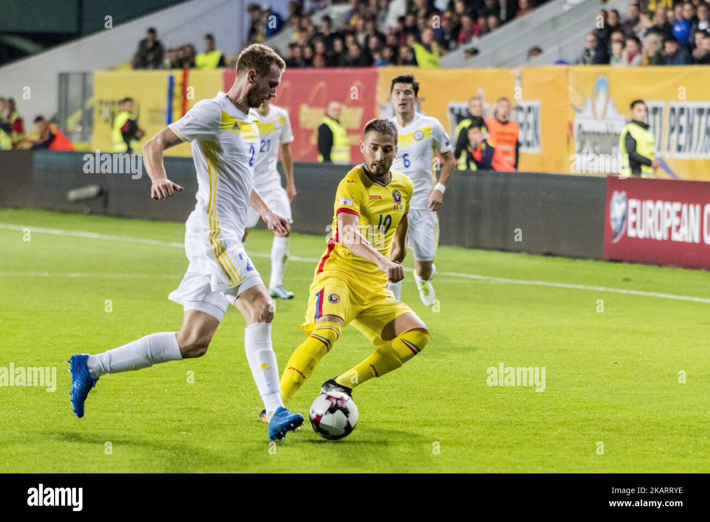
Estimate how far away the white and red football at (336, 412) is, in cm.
632.8
